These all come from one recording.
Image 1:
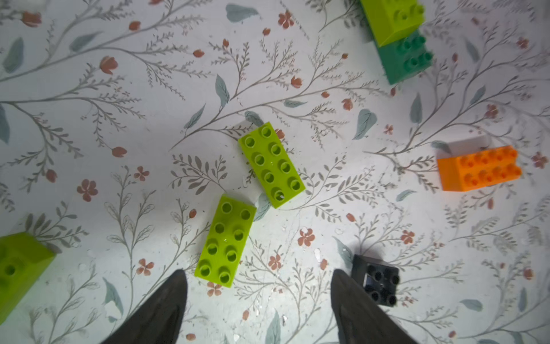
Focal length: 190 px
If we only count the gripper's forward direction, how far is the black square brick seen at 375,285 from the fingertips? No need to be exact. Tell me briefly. Estimated 4 centimeters.
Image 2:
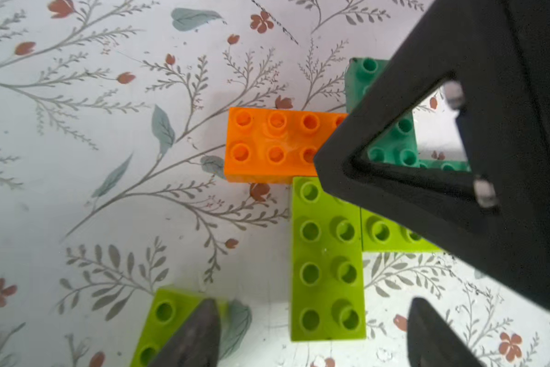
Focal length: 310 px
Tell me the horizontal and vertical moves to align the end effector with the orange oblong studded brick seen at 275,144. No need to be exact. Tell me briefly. About 2 centimeters to the left and 2 centimeters up.
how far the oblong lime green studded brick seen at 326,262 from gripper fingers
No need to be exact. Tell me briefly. I'd put it at 4 centimeters.
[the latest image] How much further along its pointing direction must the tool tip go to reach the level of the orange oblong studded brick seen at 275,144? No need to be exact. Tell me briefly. 7 centimeters ahead.
